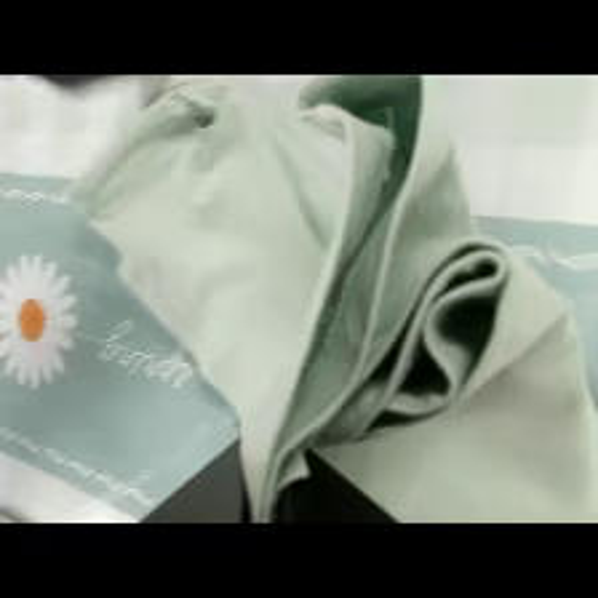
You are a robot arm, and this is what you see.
The distance from the camera to point x=20, y=161 is 58.6 cm.
Looking at point x=222, y=484 and point x=46, y=412, the camera sits closer to point x=222, y=484.
The distance from the camera to point x=132, y=452 is 50.1 cm.
The camera is separated from point x=94, y=308 by 52.7 cm.
As the crow flies, point x=94, y=308 to point x=222, y=484 is 40.2 cm.
Point x=57, y=401 appears at a camera distance of 55.1 cm.
The camera sees point x=108, y=265 at a depth of 51.9 cm.
